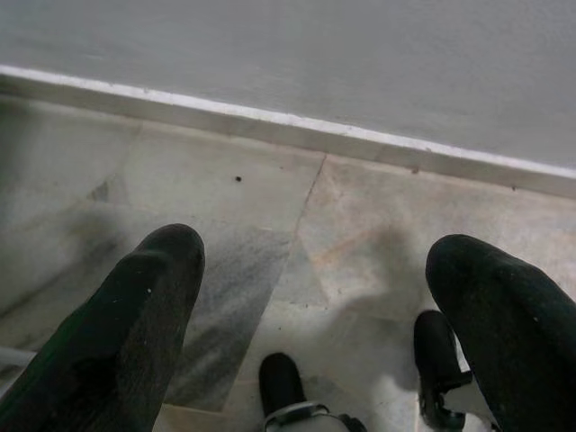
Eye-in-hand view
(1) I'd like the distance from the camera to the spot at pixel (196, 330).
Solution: 25 inches
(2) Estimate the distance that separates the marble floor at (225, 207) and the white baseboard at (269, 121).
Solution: 7 inches
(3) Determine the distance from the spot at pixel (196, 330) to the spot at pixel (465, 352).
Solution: 25 inches
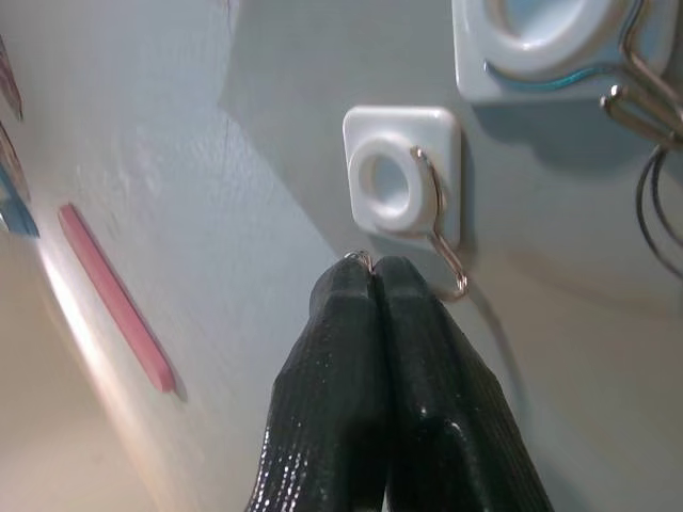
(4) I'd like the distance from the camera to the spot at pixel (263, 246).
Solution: 9 inches
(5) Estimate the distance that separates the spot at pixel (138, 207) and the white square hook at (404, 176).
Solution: 11 inches
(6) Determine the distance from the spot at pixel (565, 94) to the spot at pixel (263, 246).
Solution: 6 inches
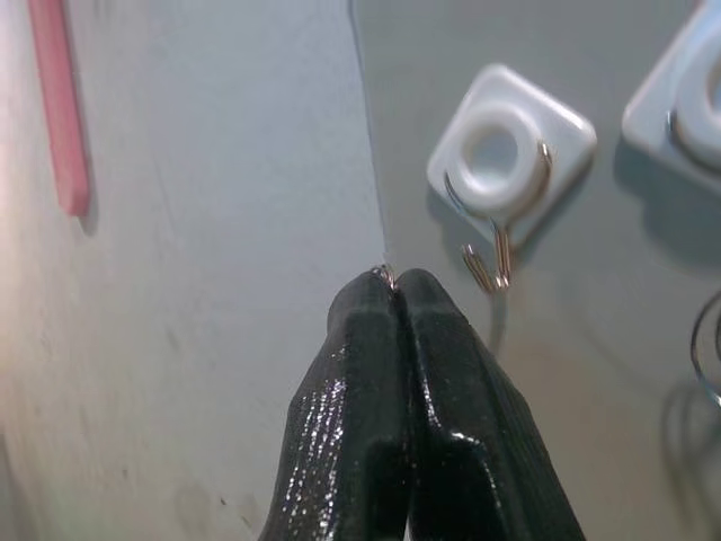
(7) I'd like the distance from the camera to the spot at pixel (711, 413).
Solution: 4 inches
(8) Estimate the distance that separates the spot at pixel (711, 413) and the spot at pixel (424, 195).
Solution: 4 inches
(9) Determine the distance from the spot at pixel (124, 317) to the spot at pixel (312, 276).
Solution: 12 inches
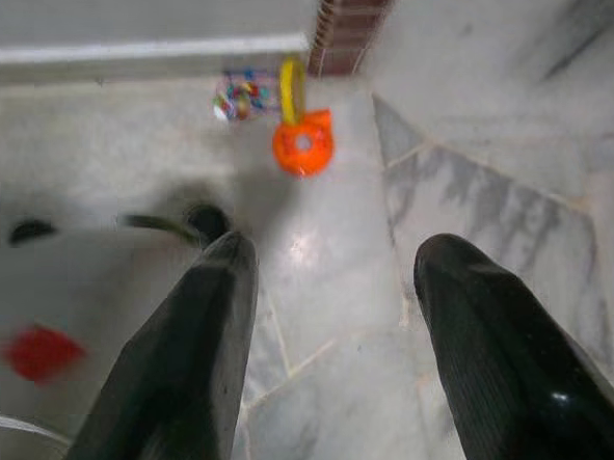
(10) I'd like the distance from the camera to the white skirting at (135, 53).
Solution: 21 inches
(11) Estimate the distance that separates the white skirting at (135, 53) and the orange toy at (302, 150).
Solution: 10 inches
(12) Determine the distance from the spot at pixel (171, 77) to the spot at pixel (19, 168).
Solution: 10 inches
